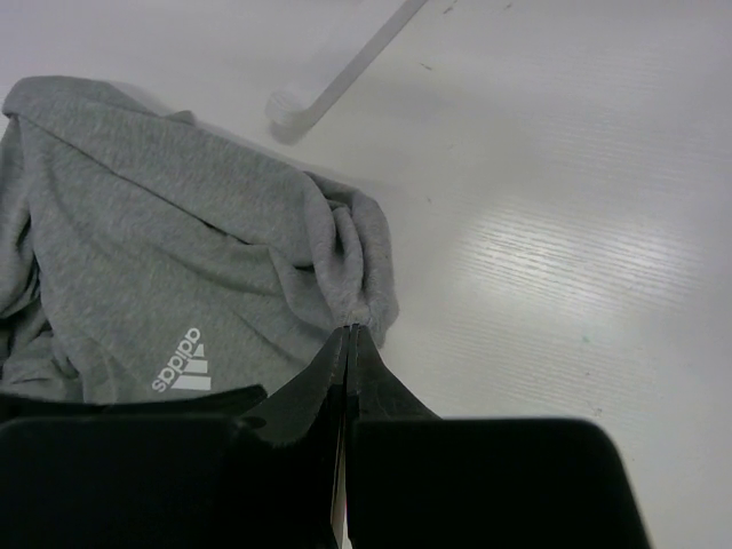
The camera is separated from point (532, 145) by 13 inches.
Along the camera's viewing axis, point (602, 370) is 11 inches out.
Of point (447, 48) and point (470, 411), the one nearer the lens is point (470, 411).
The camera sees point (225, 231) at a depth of 12 inches.
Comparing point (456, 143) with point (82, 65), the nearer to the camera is point (456, 143).
